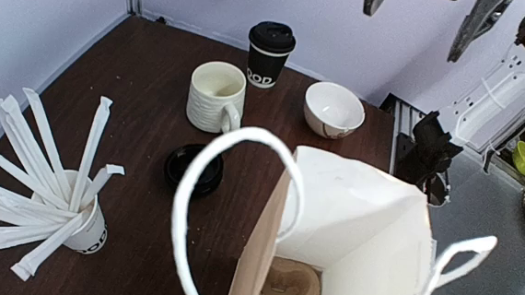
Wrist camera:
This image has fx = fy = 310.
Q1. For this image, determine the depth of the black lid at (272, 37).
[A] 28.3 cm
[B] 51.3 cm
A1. [B]

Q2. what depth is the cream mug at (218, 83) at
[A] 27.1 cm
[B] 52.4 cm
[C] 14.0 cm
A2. [B]

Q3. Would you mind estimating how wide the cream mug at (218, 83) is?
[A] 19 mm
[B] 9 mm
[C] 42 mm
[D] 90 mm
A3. [D]

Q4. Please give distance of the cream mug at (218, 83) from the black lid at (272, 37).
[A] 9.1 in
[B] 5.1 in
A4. [B]

